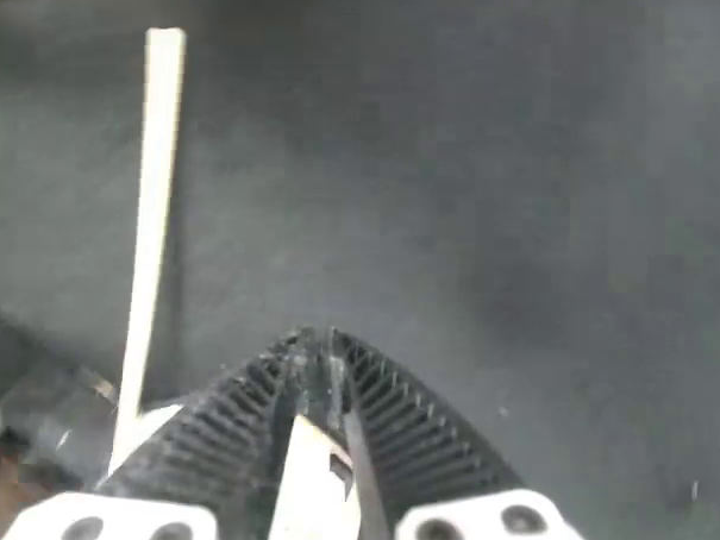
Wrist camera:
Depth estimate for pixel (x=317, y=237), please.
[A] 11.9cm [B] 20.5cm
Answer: B
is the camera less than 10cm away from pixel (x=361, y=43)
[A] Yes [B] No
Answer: B
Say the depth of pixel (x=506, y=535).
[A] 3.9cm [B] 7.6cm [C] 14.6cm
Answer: B
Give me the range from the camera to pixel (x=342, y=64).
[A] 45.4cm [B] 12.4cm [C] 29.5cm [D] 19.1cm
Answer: D
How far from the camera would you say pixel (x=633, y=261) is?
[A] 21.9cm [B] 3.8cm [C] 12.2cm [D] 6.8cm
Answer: A
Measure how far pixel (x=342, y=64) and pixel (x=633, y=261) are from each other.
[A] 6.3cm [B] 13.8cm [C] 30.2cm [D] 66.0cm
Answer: B
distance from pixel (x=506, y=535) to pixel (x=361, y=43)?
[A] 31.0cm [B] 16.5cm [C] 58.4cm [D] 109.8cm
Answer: B
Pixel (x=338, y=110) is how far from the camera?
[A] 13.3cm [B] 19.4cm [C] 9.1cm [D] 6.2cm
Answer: B
